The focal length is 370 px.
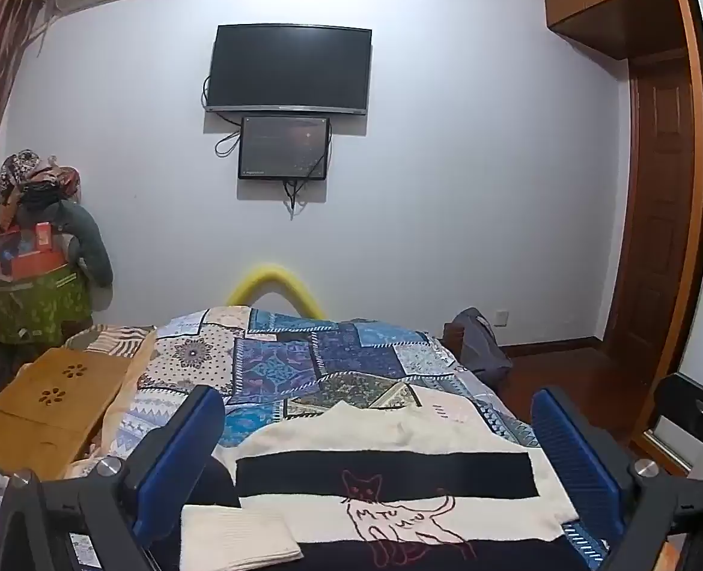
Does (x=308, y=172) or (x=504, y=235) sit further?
(x=504, y=235)

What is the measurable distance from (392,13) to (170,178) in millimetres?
1361

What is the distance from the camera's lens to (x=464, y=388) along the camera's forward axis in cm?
81.6

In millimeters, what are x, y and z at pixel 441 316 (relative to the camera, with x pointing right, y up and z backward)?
(490, -170, -1963)

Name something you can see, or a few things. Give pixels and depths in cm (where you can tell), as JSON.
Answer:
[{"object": "wooden tray", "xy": [47, 413]}, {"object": "bed", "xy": [317, 365], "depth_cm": 87.7}, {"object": "striped sweater", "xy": [395, 504], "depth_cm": 40.7}]

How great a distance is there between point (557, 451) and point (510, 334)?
7.194ft

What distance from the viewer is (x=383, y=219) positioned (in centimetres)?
177.3

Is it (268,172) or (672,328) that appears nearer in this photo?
(672,328)

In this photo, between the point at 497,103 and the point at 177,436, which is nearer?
the point at 177,436

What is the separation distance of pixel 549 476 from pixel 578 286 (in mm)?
2032

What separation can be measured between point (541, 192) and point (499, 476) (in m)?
1.85

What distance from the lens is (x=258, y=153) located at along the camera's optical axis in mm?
1531

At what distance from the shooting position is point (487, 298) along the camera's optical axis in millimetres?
1984

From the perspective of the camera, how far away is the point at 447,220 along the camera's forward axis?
1.82 m

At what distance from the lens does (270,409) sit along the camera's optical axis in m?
0.63

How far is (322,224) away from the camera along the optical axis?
5.699 feet

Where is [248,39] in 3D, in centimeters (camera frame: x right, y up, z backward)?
(-49.6, 112.4, -138.1)

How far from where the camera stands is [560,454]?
0.09 metres
